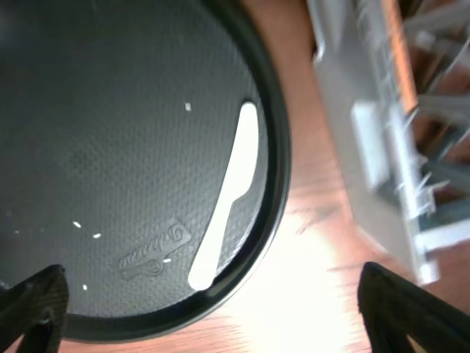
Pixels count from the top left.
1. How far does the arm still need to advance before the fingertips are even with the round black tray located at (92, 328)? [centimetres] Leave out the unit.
16
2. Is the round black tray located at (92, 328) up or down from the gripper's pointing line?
down
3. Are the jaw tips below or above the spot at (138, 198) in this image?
below
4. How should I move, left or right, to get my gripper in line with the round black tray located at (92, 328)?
left
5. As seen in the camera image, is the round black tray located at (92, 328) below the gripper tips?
yes
